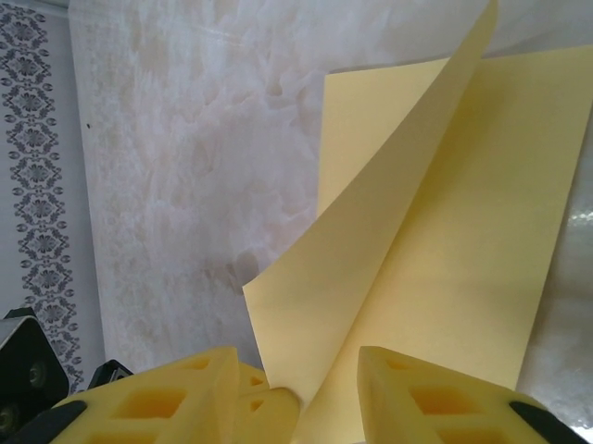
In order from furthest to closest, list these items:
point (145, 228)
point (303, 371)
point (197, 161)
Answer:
point (145, 228) → point (197, 161) → point (303, 371)

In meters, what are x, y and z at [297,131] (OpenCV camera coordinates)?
(0.001, -0.046, 0.176)

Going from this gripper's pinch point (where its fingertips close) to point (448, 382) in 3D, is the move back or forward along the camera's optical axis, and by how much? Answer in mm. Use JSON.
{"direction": "back", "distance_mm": 23}

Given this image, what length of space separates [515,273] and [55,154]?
2.212 ft

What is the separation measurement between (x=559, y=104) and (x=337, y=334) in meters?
0.103

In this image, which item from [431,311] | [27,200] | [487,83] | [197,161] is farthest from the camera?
[27,200]

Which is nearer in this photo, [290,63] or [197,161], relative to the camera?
[290,63]

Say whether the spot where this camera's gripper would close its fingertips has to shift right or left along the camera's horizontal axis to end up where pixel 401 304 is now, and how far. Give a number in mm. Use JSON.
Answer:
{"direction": "right", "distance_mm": 39}

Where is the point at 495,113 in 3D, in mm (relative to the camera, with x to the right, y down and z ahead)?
(59, -33, 107)

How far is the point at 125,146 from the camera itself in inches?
15.92

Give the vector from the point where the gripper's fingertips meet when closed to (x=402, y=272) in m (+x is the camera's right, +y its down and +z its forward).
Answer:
(0.039, -0.018, 0.043)

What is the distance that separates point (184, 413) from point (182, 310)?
0.873 feet

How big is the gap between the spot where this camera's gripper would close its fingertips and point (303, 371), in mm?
61

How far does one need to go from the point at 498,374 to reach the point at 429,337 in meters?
0.024

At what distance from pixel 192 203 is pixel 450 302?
0.207 metres

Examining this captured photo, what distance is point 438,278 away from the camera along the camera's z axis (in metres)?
0.125

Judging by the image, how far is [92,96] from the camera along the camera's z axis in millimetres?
522

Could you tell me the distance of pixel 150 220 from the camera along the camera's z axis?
0.355 meters

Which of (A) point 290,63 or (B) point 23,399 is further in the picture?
(A) point 290,63

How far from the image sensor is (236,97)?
21.7 centimetres

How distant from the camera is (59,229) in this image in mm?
587

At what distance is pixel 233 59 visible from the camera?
0.217 metres

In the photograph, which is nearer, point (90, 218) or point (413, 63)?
point (413, 63)

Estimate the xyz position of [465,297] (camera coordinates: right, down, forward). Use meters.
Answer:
(0.055, 0.023, 0.118)

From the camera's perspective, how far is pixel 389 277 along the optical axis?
14.1 centimetres

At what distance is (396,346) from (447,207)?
5.8cm

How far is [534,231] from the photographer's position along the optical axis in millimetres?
101
